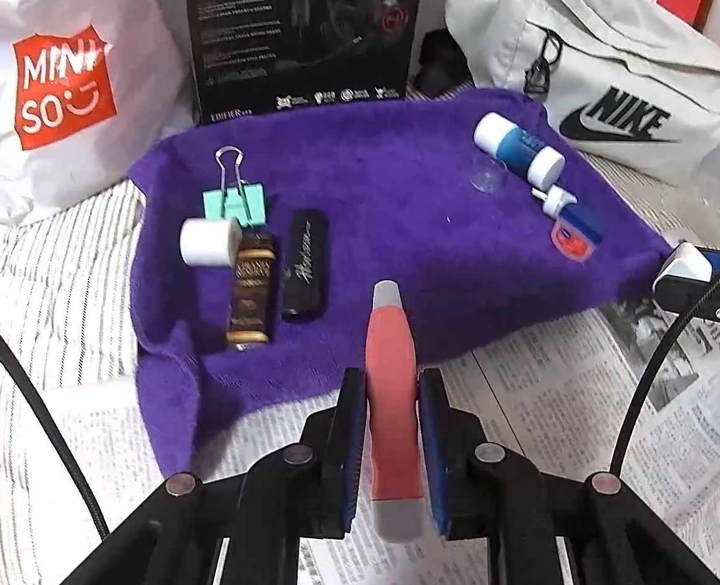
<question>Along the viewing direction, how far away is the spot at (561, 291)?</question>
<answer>It's about 189 millimetres away.</answer>
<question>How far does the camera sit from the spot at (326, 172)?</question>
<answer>The depth is 287 millimetres.</answer>
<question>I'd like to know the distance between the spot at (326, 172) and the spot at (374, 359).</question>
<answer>Approximately 203 millimetres.</answer>
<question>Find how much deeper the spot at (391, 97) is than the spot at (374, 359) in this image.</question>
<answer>Roughly 240 millimetres.</answer>
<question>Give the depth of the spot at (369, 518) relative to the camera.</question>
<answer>The depth is 152 millimetres.</answer>
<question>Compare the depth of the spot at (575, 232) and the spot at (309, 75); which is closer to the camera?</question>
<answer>The spot at (575, 232) is nearer.</answer>
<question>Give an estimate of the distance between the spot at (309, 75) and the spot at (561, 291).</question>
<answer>Approximately 289 millimetres.</answer>
